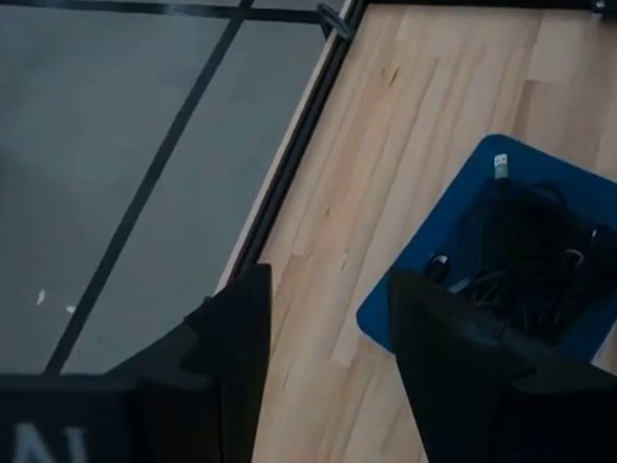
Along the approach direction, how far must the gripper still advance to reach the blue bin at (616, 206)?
approx. 32.0 centimeters

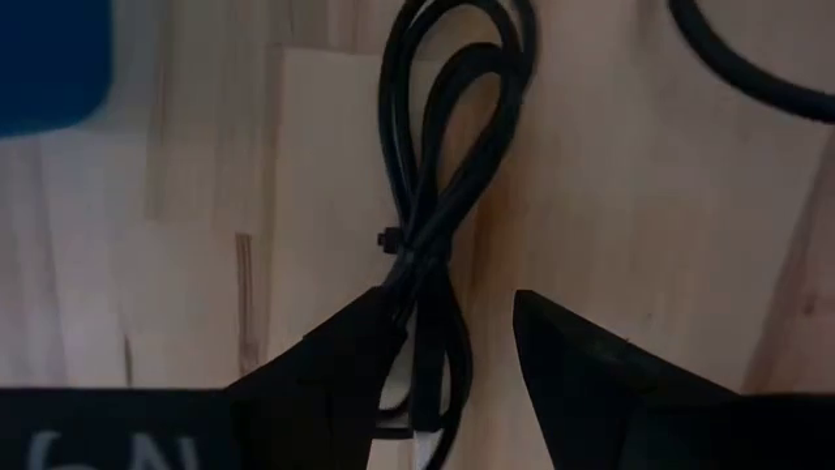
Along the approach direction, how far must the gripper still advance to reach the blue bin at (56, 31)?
approx. 1.1 centimeters

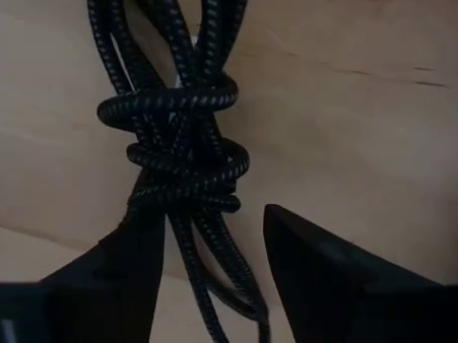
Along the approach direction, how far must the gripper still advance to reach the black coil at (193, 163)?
approx. 0.7 centimeters

